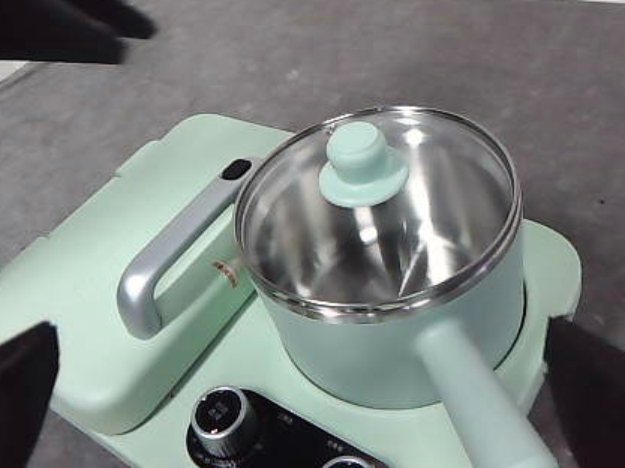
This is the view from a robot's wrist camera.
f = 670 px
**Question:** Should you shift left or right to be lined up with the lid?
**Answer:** right

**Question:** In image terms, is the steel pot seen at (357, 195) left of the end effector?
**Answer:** no

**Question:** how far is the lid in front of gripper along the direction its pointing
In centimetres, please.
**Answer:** 23.5 cm

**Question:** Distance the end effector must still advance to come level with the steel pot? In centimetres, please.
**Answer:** 21.6 cm

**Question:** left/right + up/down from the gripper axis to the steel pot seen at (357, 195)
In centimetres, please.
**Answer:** right: 2.8 cm, then down: 6.1 cm

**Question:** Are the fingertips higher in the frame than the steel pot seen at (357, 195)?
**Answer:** no

